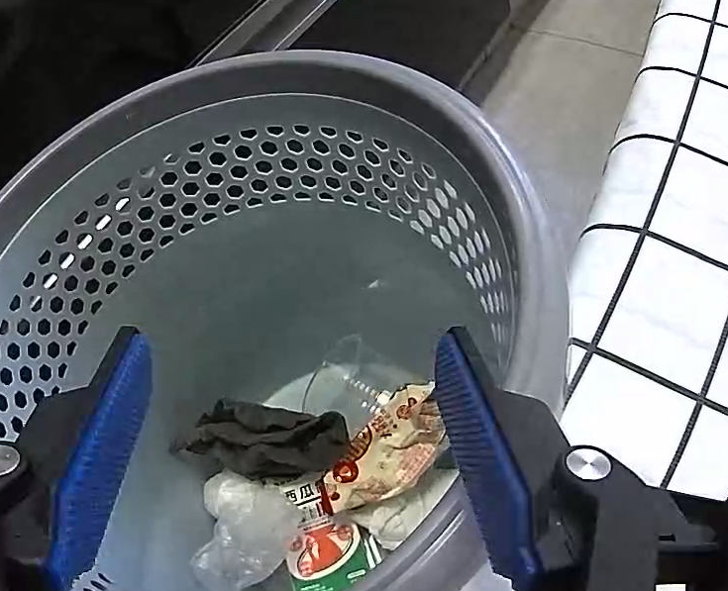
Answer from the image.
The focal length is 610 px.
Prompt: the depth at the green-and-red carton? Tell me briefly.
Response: Approximately 36.5 cm.

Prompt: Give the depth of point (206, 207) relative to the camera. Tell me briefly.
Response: 33.2 cm.

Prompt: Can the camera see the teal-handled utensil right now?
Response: No

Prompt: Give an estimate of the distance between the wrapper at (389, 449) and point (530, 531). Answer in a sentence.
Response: I get 30.5 cm.

